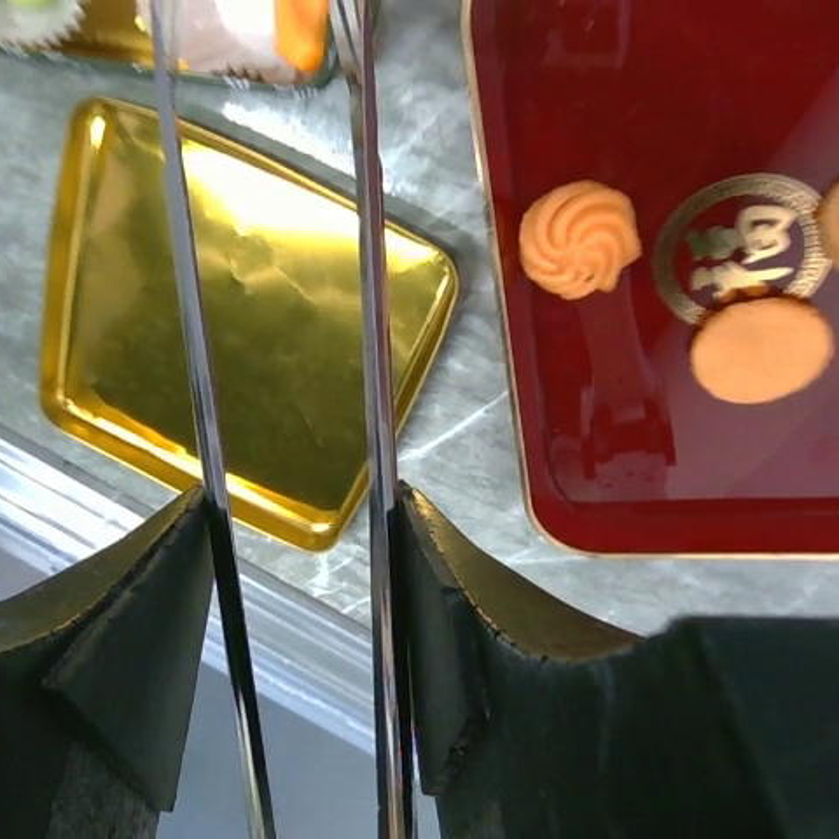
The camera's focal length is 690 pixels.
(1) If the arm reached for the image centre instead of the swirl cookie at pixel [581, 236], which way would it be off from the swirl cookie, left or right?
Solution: left
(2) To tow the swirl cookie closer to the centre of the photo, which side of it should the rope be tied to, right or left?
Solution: left
